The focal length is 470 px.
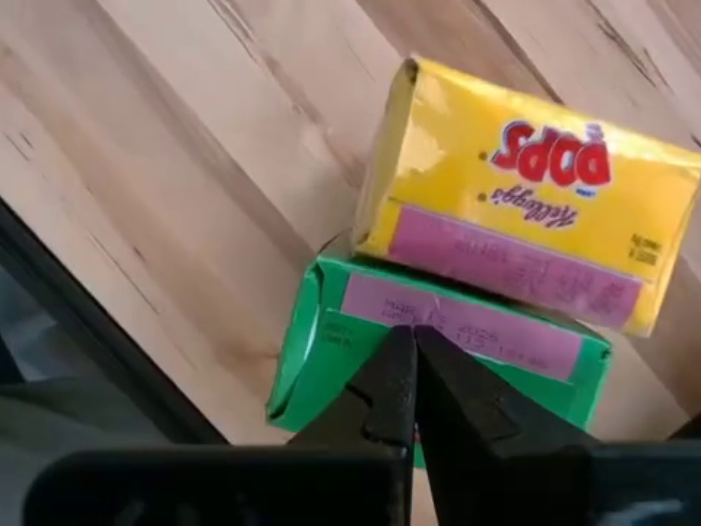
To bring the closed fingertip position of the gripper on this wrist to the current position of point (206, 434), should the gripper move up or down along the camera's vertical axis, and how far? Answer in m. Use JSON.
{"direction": "down", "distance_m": 0.069}

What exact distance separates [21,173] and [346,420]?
236 mm

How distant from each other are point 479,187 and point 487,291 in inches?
1.08

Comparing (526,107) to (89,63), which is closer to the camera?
(526,107)

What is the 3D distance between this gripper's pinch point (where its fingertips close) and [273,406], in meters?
0.038

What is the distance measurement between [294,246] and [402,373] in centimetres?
15.7

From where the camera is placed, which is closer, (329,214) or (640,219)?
(640,219)

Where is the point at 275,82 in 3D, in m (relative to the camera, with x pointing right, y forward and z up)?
(-0.034, 0.217, 0.082)

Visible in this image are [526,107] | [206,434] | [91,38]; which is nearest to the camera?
[526,107]

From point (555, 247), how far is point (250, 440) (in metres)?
0.198

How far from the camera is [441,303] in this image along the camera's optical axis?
0.106 meters

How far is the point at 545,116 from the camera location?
0.096 m

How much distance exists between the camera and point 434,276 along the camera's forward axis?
0.111m

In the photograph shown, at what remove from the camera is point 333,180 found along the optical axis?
222 millimetres

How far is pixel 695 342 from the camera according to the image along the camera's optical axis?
22.6 cm

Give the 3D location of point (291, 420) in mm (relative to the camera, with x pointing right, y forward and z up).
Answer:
(-14, 112, -37)

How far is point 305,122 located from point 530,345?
6.03 inches

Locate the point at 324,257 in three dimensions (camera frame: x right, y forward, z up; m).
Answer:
(-0.006, 0.107, 0.001)

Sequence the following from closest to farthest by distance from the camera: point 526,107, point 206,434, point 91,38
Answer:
point 526,107 < point 91,38 < point 206,434

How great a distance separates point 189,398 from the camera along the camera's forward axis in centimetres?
24.4

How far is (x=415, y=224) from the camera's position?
10.0 centimetres

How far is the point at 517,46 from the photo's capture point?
0.209m

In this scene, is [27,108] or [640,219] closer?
[640,219]

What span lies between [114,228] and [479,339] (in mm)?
192

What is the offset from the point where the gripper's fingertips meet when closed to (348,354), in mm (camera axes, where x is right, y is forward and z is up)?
(-17, 0, -3)

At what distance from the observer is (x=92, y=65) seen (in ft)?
0.721

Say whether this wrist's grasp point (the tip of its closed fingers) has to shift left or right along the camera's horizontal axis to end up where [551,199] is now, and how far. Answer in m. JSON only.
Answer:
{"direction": "right", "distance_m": 0.027}
